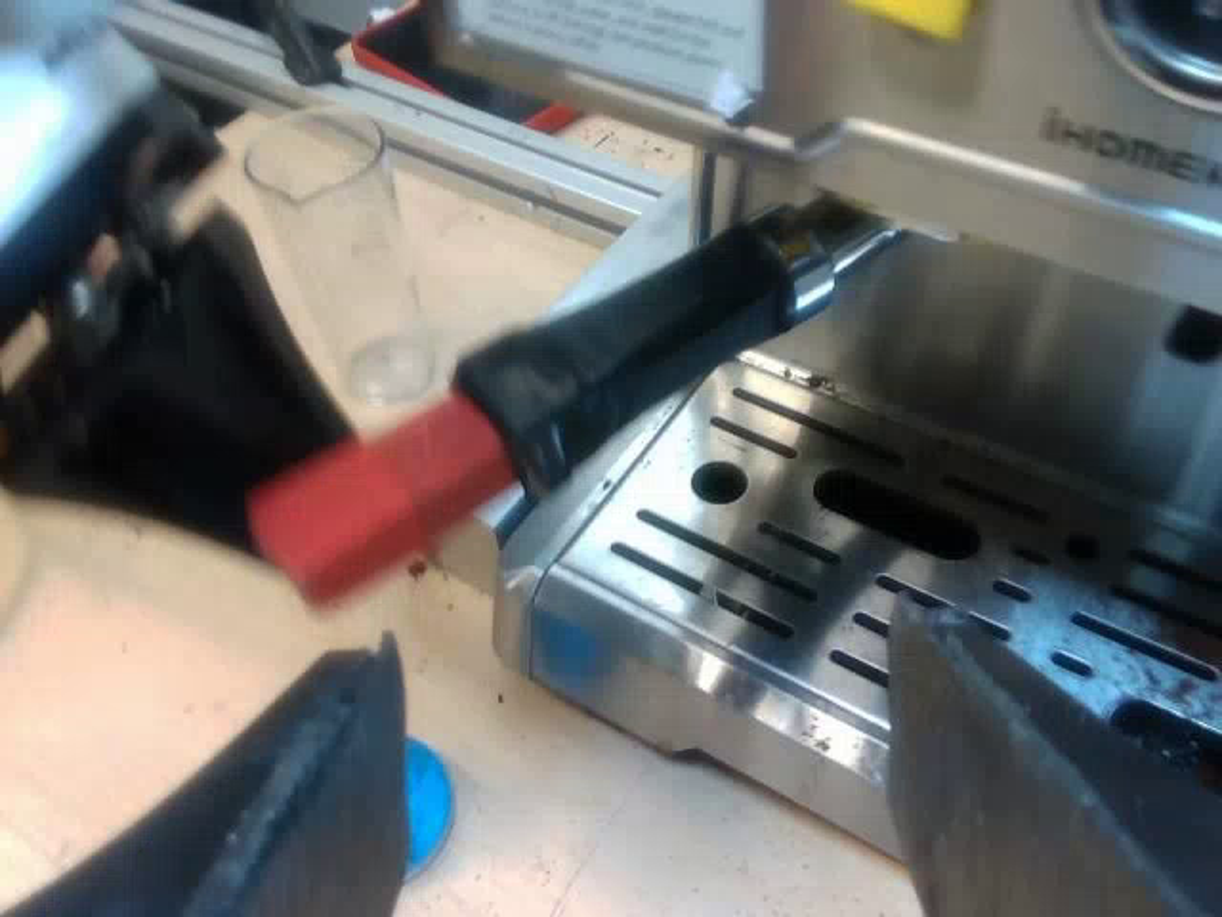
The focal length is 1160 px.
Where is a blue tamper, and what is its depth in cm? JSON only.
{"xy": [424, 803], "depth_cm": 36.3}
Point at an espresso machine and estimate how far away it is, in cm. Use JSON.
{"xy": [993, 172], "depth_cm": 19.1}
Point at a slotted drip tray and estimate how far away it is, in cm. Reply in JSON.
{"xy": [860, 574], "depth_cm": 36.3}
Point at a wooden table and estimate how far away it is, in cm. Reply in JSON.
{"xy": [153, 669], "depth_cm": 41.6}
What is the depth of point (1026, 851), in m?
0.091
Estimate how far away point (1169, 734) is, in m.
0.325
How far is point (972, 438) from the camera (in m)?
0.395
